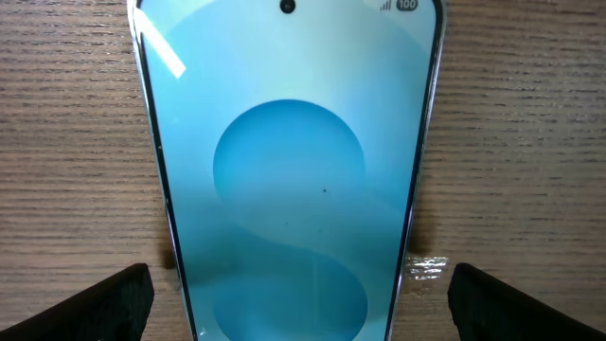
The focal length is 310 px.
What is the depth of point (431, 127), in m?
0.09
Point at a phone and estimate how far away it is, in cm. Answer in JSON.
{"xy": [289, 81], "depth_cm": 7.5}
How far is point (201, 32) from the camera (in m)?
0.07
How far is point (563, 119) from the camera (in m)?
0.09
